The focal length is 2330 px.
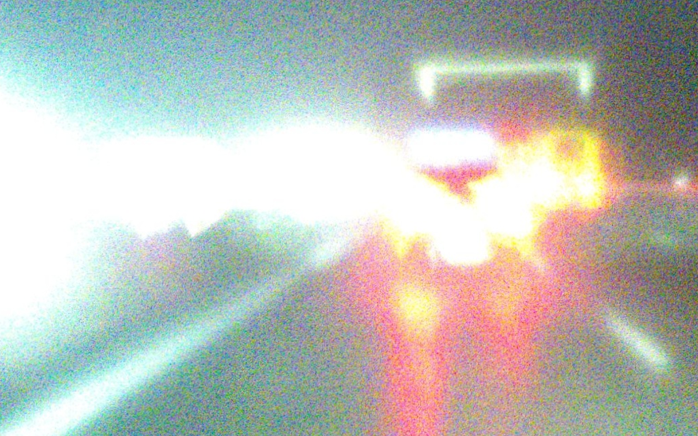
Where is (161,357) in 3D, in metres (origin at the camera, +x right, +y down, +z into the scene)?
(-1.43, 1.06, 17.96)

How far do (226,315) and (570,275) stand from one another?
8.39 m

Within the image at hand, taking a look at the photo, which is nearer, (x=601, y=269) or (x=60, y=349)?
(x=60, y=349)

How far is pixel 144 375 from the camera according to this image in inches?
666

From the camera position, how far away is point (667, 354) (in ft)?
63.5

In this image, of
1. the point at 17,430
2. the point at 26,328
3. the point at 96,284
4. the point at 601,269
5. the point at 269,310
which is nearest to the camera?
the point at 17,430

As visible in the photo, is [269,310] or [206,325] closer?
[206,325]

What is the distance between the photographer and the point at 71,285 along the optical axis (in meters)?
20.3

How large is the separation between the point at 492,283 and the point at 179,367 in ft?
43.6

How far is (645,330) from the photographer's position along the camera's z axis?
2200 cm

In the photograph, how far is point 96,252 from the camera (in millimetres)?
20978

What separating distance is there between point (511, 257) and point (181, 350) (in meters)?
12.1

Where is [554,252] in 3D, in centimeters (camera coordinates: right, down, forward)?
(272, 45, 3083)

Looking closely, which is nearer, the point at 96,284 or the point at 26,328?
the point at 26,328

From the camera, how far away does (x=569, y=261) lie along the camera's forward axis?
30.7 m

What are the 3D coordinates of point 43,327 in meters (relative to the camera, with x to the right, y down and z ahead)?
(-2.38, 0.85, 18.31)

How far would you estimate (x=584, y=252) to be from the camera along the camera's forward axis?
30768mm

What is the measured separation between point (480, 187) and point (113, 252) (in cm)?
912

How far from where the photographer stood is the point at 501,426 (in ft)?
45.2

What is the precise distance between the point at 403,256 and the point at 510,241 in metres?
1.43

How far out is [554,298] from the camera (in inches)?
1212

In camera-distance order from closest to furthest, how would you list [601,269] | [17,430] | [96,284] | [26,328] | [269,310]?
1. [17,430]
2. [26,328]
3. [96,284]
4. [269,310]
5. [601,269]

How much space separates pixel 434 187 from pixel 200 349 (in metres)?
11.5
